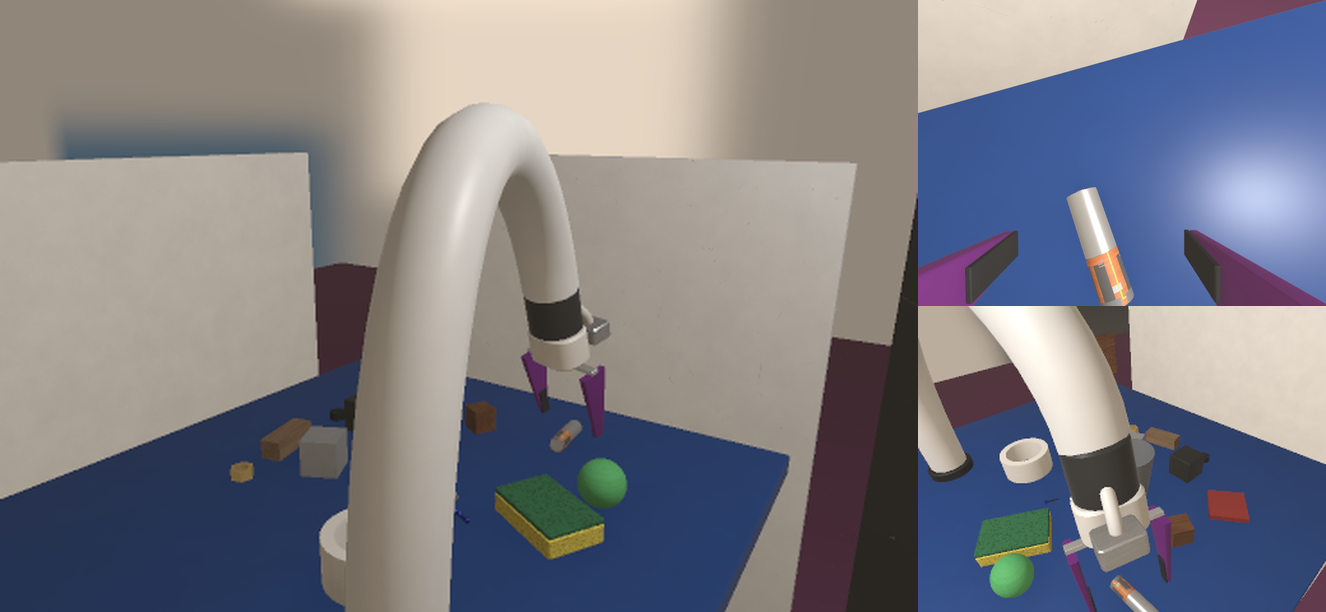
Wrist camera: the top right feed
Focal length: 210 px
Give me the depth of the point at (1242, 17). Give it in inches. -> About 53.6 inches
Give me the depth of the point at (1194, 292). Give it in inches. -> About 5.2 inches
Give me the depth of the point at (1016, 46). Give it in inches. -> About 14.8 inches
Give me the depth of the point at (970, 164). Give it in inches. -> About 6.1 inches
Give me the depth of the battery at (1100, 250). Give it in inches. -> About 4.7 inches
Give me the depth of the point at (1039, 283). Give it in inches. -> About 5.3 inches
